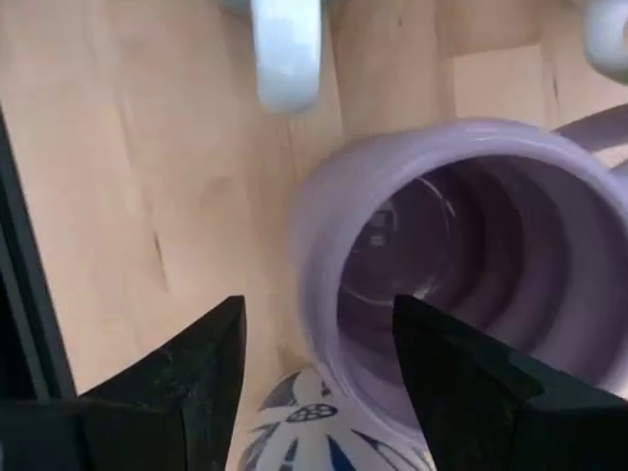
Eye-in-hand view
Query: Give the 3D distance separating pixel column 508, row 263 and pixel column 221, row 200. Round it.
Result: Approximately 12 cm.
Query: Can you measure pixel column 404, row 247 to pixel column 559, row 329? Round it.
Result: Approximately 8 cm.
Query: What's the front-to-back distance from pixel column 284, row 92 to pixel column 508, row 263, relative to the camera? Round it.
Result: Approximately 6 cm.
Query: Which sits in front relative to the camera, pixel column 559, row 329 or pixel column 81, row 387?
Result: Pixel column 559, row 329.
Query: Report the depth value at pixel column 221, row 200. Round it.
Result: Approximately 19 cm.
